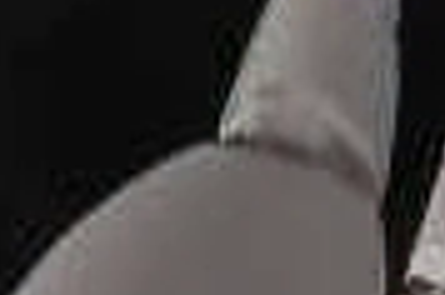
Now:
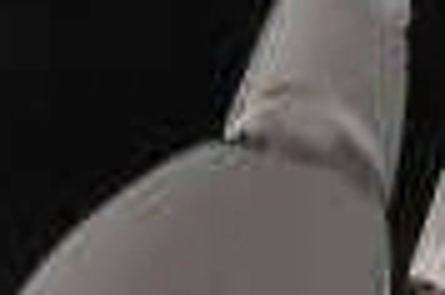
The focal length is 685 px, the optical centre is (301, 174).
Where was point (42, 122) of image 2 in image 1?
[64, 77]
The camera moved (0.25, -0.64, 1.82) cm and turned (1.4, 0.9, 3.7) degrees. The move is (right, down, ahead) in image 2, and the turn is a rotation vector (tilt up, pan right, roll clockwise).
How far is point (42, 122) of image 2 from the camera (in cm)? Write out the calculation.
Match in image 1: (64, 77)
Lens distortion: too large to triangulate
Depth ≈ 75.9 cm
